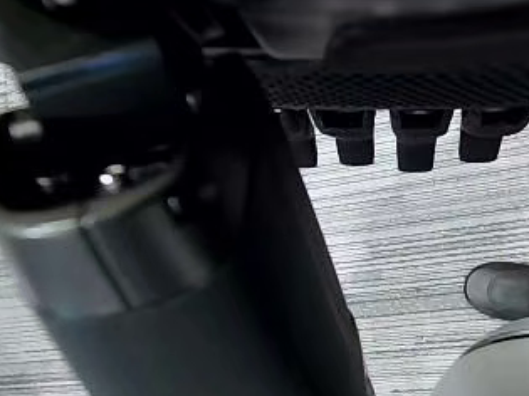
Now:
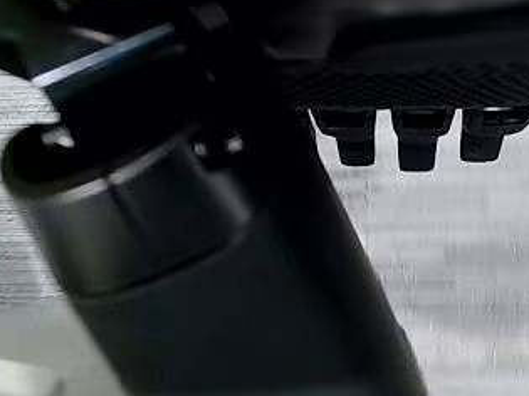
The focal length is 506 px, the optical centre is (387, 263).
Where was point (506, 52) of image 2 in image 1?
on the gripper
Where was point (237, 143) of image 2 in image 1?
on the gripper
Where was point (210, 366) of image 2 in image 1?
on the gripper
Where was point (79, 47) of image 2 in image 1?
on the gripper
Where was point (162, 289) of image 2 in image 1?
on the gripper
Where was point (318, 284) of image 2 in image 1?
on the gripper
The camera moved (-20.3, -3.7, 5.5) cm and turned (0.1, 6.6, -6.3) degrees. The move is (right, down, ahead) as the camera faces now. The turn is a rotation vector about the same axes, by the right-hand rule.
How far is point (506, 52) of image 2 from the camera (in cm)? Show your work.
Same point in image 1: it moves with the camera, so can't triangulate
Depth by eye ≈ 6.0 cm
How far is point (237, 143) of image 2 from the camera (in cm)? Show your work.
Same point in image 1: it moves with the camera, so can't triangulate
Depth by eye ≈ 5.7 cm
